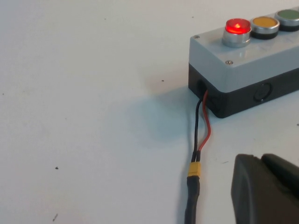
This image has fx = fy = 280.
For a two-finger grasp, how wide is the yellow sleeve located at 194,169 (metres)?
0.010 metres.
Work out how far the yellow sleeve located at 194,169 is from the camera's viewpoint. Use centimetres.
25.4 centimetres.
